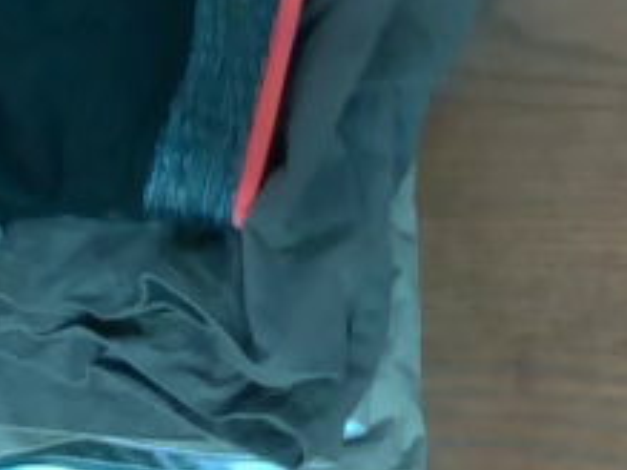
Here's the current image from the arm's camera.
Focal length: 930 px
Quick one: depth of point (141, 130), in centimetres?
Maybe 37.5 centimetres.
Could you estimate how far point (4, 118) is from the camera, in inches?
About 14.8 inches.
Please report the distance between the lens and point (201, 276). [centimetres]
Point (201, 276) sits about 37.4 centimetres away.
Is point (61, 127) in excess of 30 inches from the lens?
Nope
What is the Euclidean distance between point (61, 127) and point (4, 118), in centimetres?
approx 2.3 centimetres
